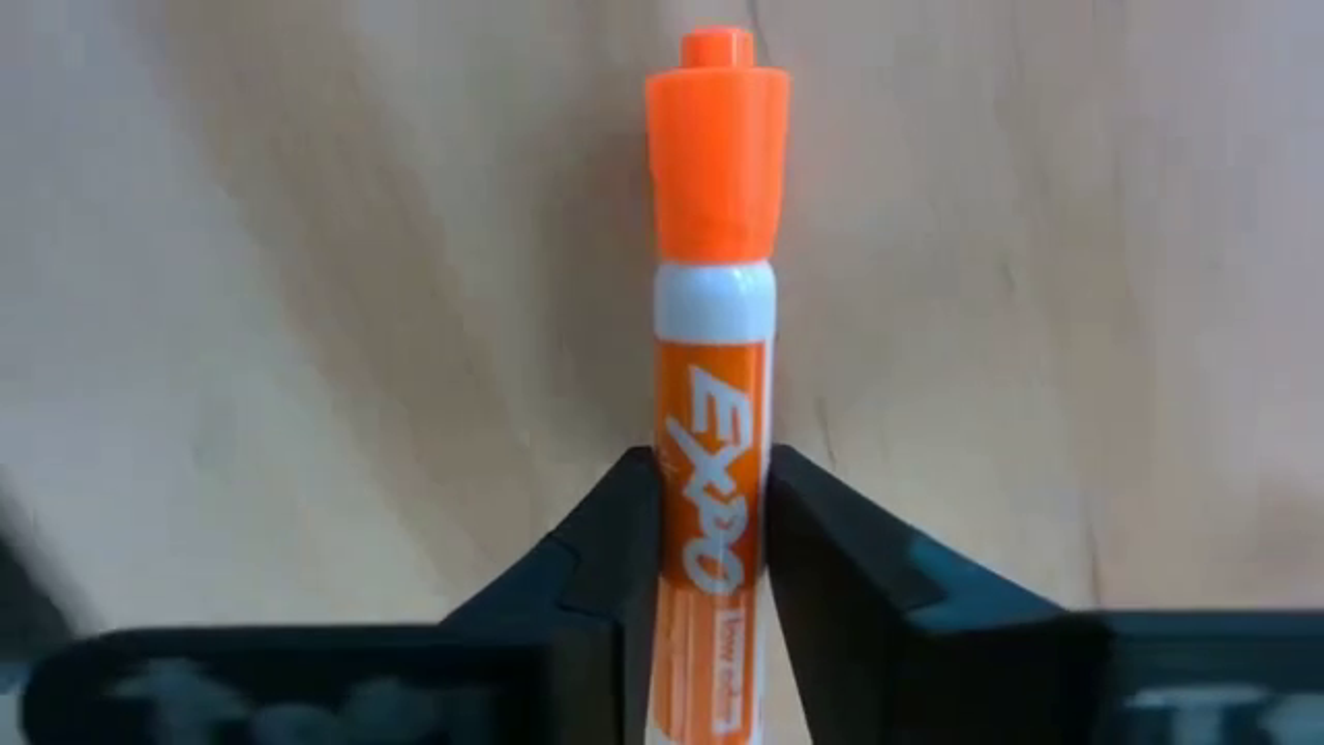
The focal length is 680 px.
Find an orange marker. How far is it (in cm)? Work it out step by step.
Position in the image: (716, 330)
Edges: (656, 385), (770, 385)
Size in pixels = 770 − 656 = 114 px
True size ≈ 1.5 cm
Distance = focal length × true size / size in pixels = 680 × 1.5 / 114 = 8.9 cm
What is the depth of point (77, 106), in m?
0.107
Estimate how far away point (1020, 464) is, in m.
0.122
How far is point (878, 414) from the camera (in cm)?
12.0
